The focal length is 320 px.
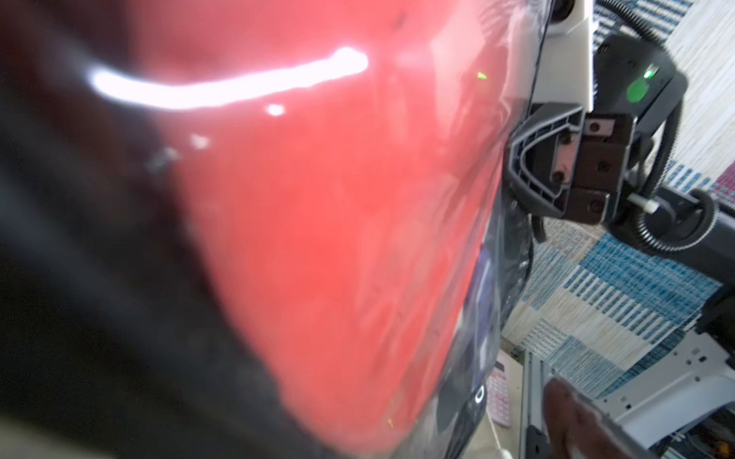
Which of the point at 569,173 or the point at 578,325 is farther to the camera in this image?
the point at 578,325

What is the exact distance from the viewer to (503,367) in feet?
2.264

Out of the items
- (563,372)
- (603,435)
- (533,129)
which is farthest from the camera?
(563,372)

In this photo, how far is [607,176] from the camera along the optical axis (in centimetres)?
18.6

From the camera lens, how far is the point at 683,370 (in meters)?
0.371

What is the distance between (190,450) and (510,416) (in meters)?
0.661

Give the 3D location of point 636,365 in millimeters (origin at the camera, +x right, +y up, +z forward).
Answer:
(587, -276, 679)

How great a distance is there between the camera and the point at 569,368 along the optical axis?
745 millimetres

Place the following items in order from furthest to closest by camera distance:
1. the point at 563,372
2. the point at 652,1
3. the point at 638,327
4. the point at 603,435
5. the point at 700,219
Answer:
the point at 563,372, the point at 638,327, the point at 652,1, the point at 700,219, the point at 603,435

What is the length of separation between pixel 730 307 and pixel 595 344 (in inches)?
17.52

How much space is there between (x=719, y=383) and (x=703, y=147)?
1.334ft

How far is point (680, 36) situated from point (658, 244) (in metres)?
0.491

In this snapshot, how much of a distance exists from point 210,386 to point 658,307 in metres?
0.846

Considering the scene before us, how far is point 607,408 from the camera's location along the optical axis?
17.34 inches

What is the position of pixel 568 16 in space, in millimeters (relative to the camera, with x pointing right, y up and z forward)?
(124, 123, 182)

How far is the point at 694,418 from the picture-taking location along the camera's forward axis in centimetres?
37.0

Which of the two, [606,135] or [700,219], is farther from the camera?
[700,219]

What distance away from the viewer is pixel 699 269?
0.946 feet

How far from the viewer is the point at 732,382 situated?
0.335 meters

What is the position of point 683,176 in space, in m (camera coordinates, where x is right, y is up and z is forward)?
(0.586, 0.092, 0.552)

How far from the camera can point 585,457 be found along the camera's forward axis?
79 millimetres

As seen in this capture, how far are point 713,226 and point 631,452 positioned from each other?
0.316 m

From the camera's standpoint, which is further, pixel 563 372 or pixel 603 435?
pixel 563 372
